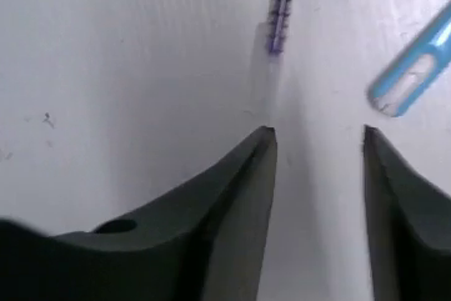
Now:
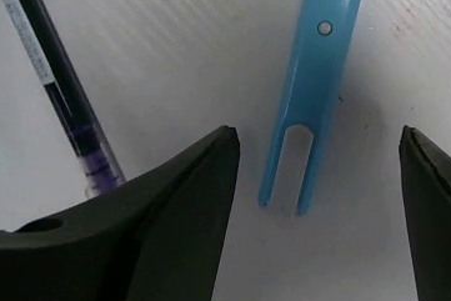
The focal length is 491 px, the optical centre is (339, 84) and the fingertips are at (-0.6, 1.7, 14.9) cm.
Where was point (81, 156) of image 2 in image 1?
out of view
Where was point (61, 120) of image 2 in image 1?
out of view
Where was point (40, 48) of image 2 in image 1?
out of view
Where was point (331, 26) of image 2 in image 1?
out of view
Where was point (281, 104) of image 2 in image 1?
[428, 36]
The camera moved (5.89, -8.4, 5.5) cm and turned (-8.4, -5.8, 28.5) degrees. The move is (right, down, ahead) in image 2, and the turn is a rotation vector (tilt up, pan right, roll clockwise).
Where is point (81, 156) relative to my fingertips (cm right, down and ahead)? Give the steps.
Match in image 1: out of view, so can't triangulate
Estimated depth ≈ 16.8 cm
Right of the camera = (x − centre x) × depth ÷ focal length = (81 − 339) × 16.8 ÷ 491 = -8.8 cm
Down from the camera = (y − centre y) × depth ÷ focal length = (156 − 84) × 16.8 ÷ 491 = 2.5 cm
From the fingertips = (right, down, depth) − fingertips = (-8.8, 2.5, 16.8) − (-0.6, 1.7, 14.9) = (-8.2, 0.8, 1.9) cm
If I closed now, would that point be between the fingertips? no
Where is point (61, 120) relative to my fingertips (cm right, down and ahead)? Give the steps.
Match in image 1: out of view, so can't triangulate
Estimated depth ≈ 16.5 cm
Right of the camera = (x − centre x) × depth ÷ focal length = (61 − 339) × 16.5 ÷ 491 = -9.3 cm
Down from the camera = (y − centre y) × depth ÷ focal length = (120 − 84) × 16.5 ÷ 491 = 1.2 cm
From the fingertips = (right, down, depth) − fingertips = (-9.3, 1.2, 16.5) − (-0.6, 1.7, 14.9) = (-8.7, -0.5, 1.6) cm
If I closed now, would that point be between the fingertips? no
